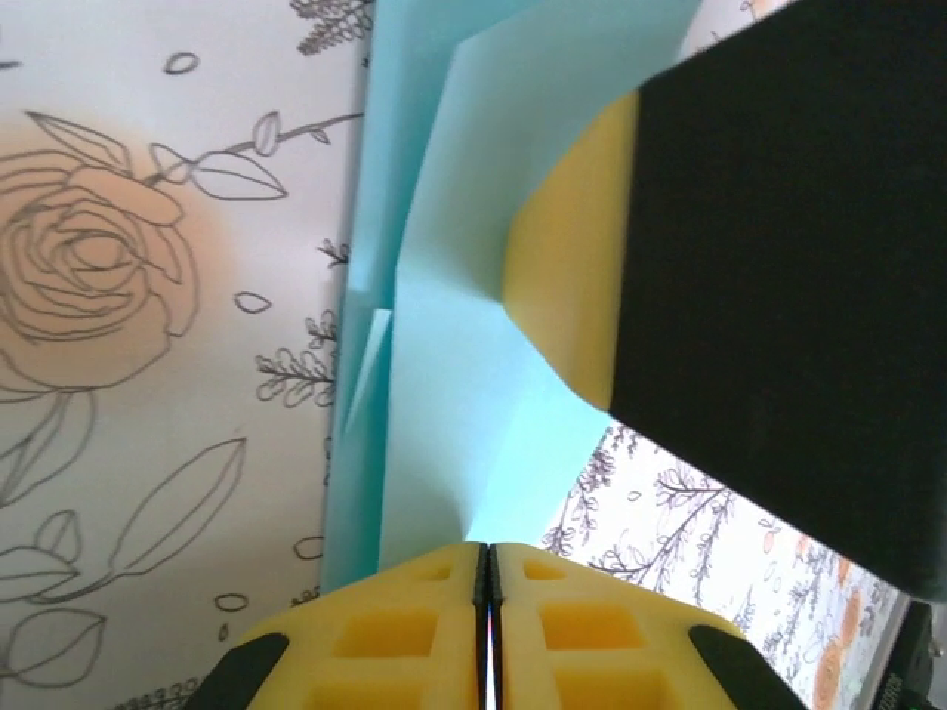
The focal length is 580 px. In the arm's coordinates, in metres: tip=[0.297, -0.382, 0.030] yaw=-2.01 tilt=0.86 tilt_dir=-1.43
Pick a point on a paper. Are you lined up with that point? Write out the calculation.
Paper: pixel (444, 370)
Spot straight below the gripper: (445, 549)
Error right in the image ≈ -0.002 m
Error up in the image ≈ 0.032 m
Image right, in the arm's axes = (cos(yaw), sin(yaw)) = (cos(-2.01), sin(-2.01)) = (-0.425, -0.905)
Image up, in the arm's axes = (-sin(yaw), cos(yaw)) = (0.905, -0.425)
Move = error right · image right + error up · image up = -0.002 · (-0.425, -0.905) + 0.032 · (0.905, -0.425) = (0.030, -0.012) m
New position = tip + move = (0.297, -0.382) + (0.030, -0.012) = (0.327, -0.394) m
Length of the move = √(0.030² + (-0.012)²) = 0.032 m
Lined up (within 0.02 m)? 0.032 ≥ 0.02, so no
